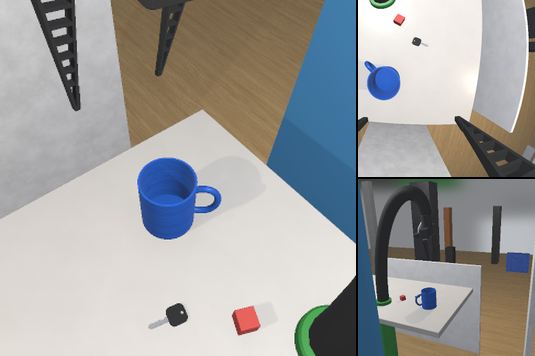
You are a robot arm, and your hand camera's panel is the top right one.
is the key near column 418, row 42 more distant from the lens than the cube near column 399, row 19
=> Yes.
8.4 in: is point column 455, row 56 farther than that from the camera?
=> Yes.
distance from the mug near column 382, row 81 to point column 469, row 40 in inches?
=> 13.2 in.
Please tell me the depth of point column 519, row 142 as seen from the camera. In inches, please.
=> 80.1 in.
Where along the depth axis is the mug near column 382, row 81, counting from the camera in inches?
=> 12.8 in.
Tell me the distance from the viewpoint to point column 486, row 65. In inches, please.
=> 25.9 in.
